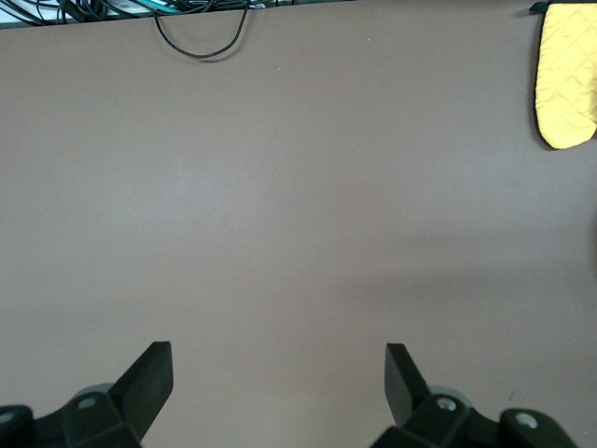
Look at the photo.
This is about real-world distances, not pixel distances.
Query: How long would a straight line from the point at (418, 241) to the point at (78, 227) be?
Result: Looks like 58.8 centimetres.
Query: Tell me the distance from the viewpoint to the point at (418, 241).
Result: 61.1 centimetres, roughly.
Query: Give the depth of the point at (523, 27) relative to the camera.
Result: About 59.4 centimetres from the camera.
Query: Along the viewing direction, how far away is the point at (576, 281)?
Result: Roughly 60.7 centimetres from the viewpoint.
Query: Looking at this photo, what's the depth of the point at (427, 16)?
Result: I'd estimate 59.7 centimetres.
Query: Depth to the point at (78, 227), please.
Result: Maybe 62.7 centimetres.
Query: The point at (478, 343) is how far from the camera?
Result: Estimated at 61.5 centimetres.
